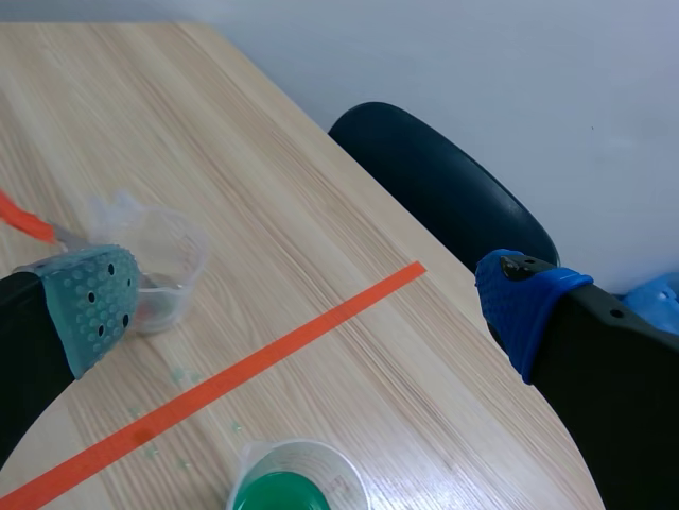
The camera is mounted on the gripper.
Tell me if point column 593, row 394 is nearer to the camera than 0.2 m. Yes.
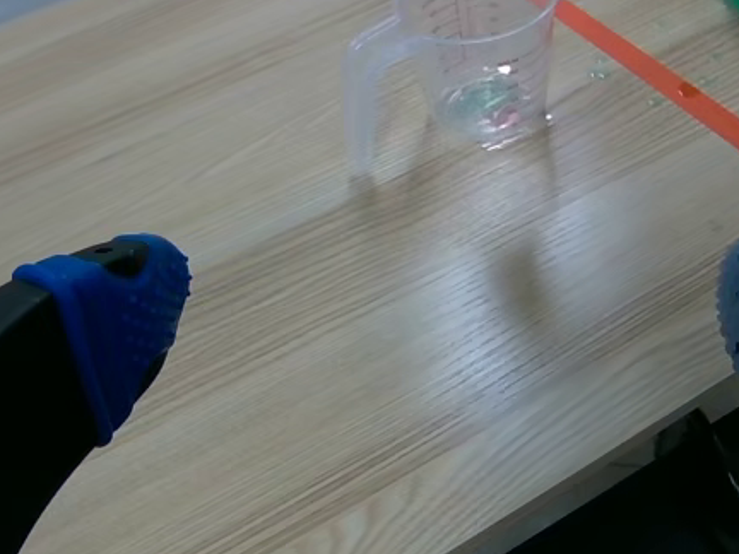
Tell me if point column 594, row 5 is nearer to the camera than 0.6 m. Yes.
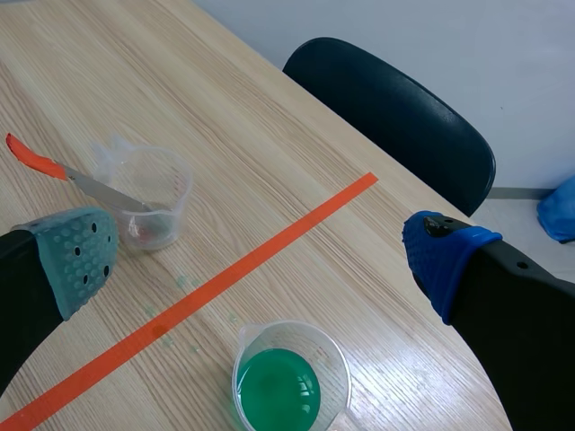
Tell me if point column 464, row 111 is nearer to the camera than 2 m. Yes.
